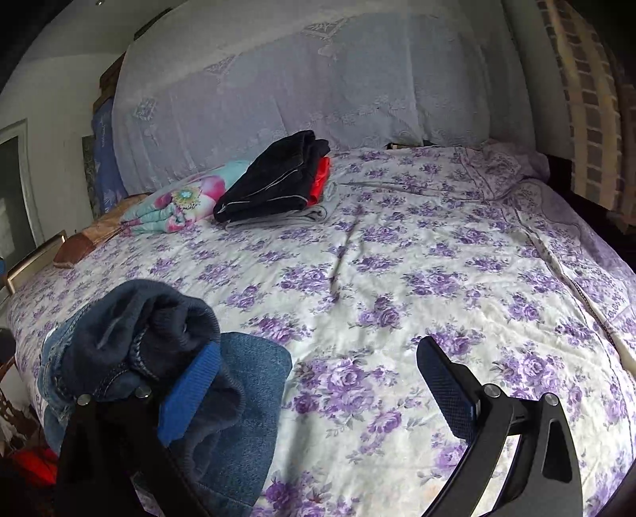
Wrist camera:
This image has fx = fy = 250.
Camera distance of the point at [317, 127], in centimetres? Approx. 74.4 centimetres.
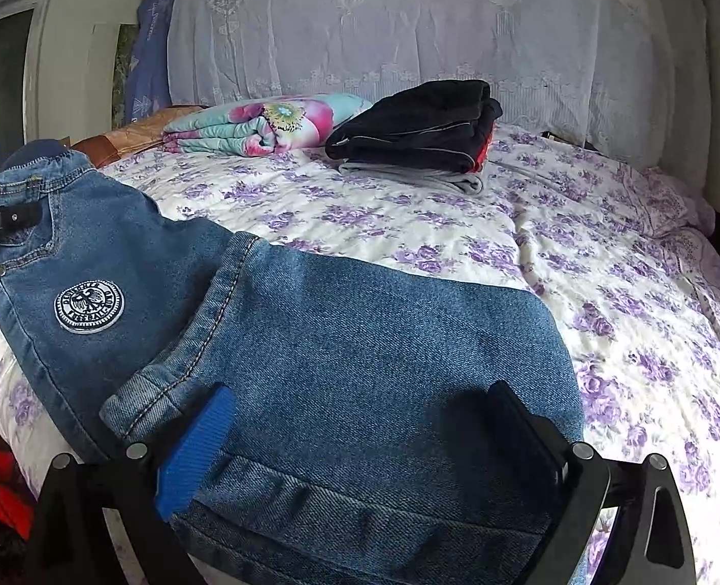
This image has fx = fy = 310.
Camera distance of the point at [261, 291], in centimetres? Approx. 13.5 centimetres.
